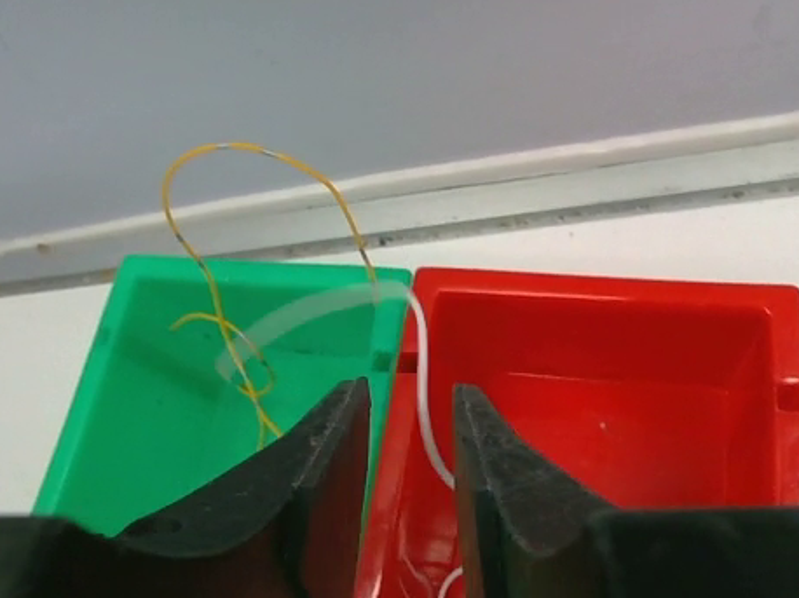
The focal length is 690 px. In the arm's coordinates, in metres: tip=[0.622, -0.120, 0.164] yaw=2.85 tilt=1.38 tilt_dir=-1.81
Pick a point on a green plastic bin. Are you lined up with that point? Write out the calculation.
Green plastic bin: at (157, 422)
Going straight down, the gripper lands at: (499, 515)
Offset right in the image ~ -0.131 m
Offset up in the image ~ 0.036 m
Image right, in the arm's axes = (cos(yaw), sin(yaw)) = (cos(2.85), sin(2.85)) = (-0.958, 0.287)
Image up, in the arm's axes = (-sin(yaw), cos(yaw)) = (-0.287, -0.958)
Move = offset right * image right + offset up * image up = -0.131 * (-0.958, 0.287) + 0.036 * (-0.287, -0.958) = (0.115, -0.072) m
Target = tip + move = (0.622, -0.120) + (0.115, -0.072) = (0.737, -0.192) m
Length of the move = sqrt(0.115**2 + (-0.072)**2) = 0.136 m
Lined up (within 0.02 m)? 0.136 >= 0.02, so no
